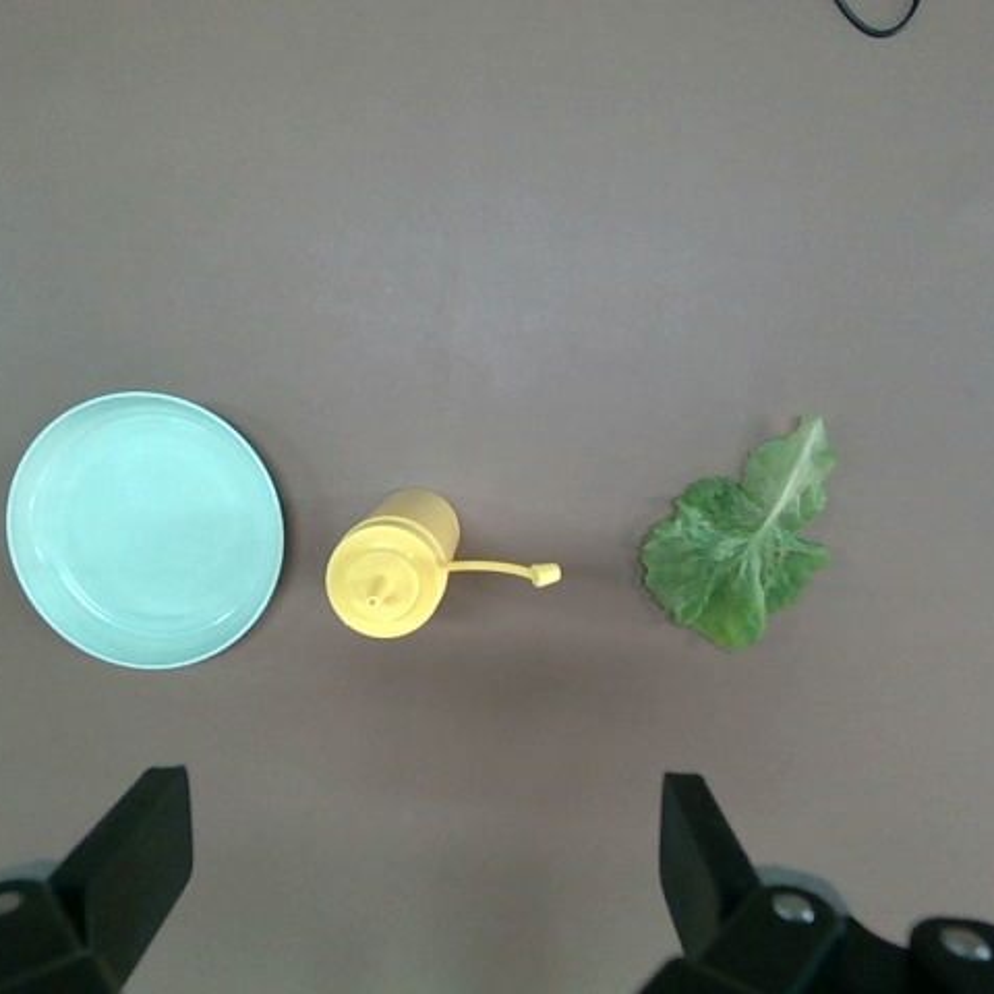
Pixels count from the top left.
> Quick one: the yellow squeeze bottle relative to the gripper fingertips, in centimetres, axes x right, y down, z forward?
(-4.0, -2.5, 24.6)
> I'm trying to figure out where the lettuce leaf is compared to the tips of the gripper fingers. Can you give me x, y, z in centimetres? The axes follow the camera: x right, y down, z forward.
(18.0, -1.8, 40.0)
